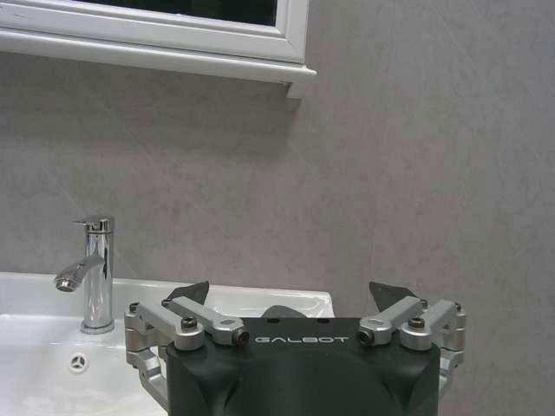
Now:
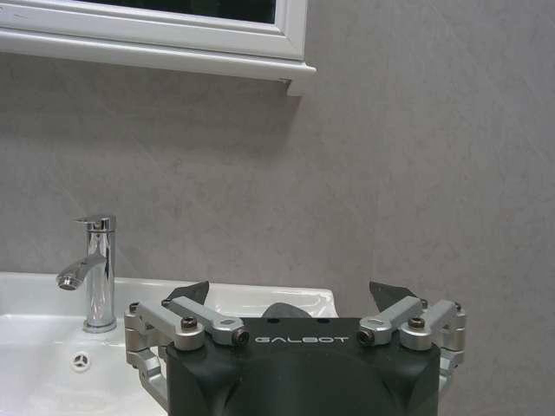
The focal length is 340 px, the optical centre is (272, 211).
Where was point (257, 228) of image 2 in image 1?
[255, 230]
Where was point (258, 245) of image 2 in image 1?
[257, 247]
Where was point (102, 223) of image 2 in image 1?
[101, 224]
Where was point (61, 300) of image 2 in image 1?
[58, 301]
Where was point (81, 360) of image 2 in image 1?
[78, 362]
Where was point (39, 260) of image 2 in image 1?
[37, 260]
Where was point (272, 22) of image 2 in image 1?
[273, 24]
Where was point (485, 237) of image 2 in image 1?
[483, 240]
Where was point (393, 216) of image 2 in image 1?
[392, 219]
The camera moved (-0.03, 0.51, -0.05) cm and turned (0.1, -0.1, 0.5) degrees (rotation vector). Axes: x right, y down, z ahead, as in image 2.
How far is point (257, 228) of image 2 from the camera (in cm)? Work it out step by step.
Match in image 1: (255, 230)
Lens distortion: small
Without the rotation = (255, 230) rotated by (-0.1, 0.1, -0.5) degrees = (256, 231)
Disparity in y = 231 - 228 = 3 px, too small to triangulate
Depth ≈ 64.8 cm
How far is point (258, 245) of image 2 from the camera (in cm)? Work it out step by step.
Match in image 1: (257, 247)
Lens distortion: small
Without the rotation = (257, 247) rotated by (-0.1, 0.1, -0.5) degrees = (258, 248)
Disparity in y = 248 - 245 = 3 px, too small to triangulate
Depth ≈ 65.0 cm
